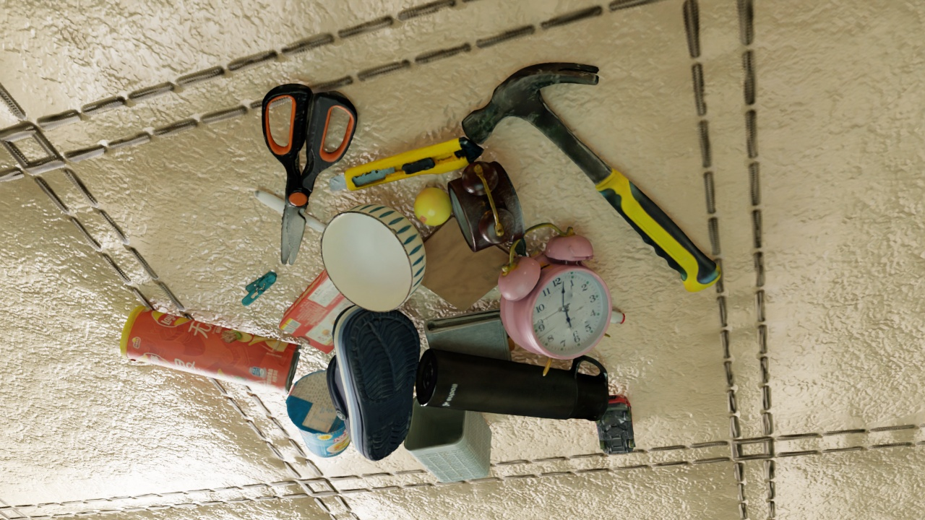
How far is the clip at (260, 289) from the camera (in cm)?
81.5
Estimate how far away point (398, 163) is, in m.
0.649
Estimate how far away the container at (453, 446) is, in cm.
93.7
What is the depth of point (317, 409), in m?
0.888
